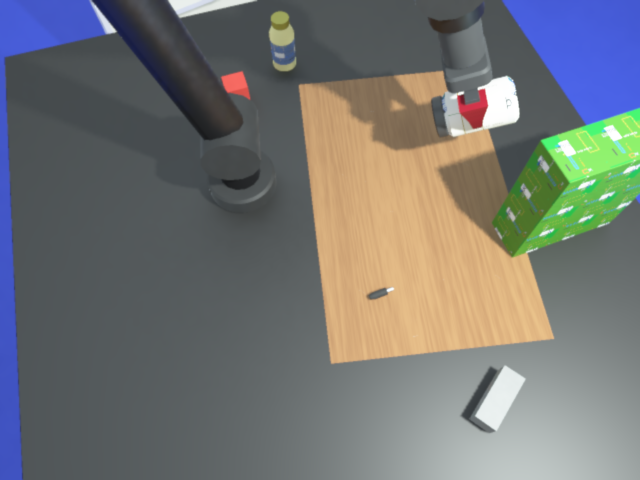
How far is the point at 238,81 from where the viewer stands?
87.8 centimetres

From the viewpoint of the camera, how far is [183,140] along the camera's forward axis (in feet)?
2.859

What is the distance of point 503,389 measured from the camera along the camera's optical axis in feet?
2.136

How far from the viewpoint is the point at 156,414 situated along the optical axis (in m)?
0.675

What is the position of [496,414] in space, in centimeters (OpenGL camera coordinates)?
(22.0, -21.7, -63.8)

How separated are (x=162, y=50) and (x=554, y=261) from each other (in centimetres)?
60.5

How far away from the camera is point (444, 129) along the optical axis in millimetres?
712

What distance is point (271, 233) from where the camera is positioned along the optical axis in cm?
79.0

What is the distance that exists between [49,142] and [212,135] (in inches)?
15.26

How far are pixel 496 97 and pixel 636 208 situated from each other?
0.318m

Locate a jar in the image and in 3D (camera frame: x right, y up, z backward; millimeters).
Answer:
(494,116), at (234, 165, -686)

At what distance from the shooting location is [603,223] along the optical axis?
30.50 inches

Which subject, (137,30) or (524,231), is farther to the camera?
(524,231)

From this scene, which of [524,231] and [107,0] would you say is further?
[524,231]

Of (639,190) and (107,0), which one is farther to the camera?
(639,190)

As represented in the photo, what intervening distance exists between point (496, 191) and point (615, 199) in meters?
0.172

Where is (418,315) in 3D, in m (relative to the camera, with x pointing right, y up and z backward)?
(0.140, -0.107, -0.727)

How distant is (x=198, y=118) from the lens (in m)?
0.631

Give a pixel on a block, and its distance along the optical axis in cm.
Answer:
(497, 399), 64.6 cm
